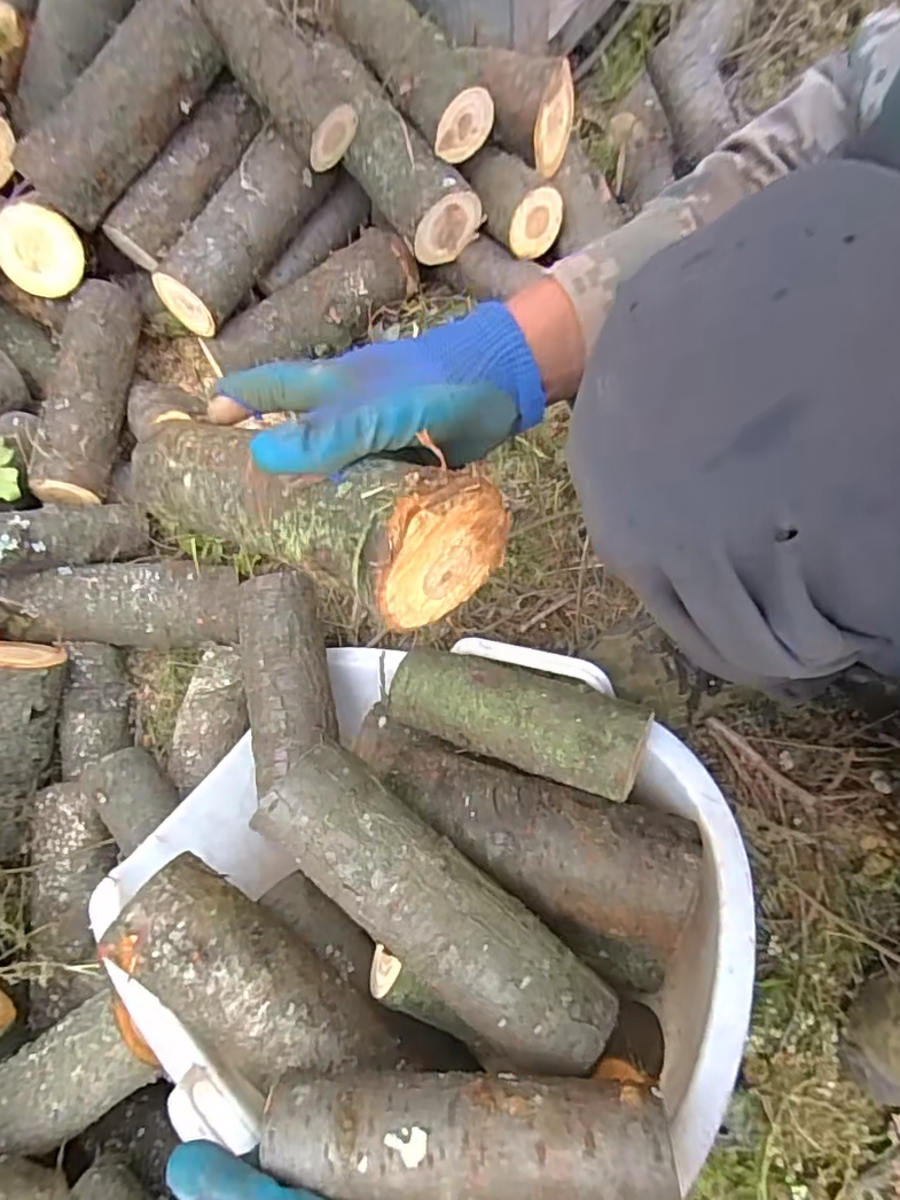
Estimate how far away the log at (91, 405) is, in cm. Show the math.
Opposite edges: (111, 281), (62, 505)
Real span ≈ 21.9 cm
Apparent span = √((111 - 62)² + (505 - 281)²) = 229 px
Focal length ≈ 660 px
Distance = focal length × real span / apparent span = 660 × 21.9 / 229 = 63.1 cm
